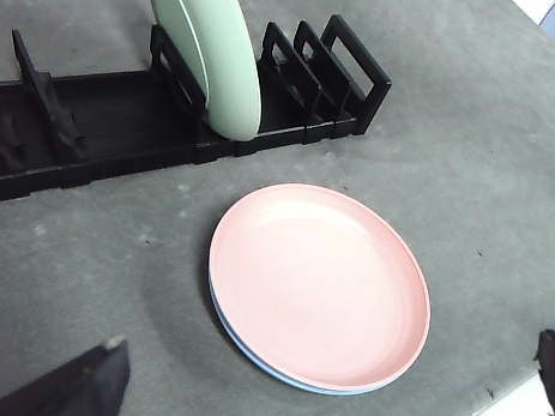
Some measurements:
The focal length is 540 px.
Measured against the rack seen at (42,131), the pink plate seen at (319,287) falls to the right in the image.
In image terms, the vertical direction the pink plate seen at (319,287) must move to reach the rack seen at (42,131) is up.
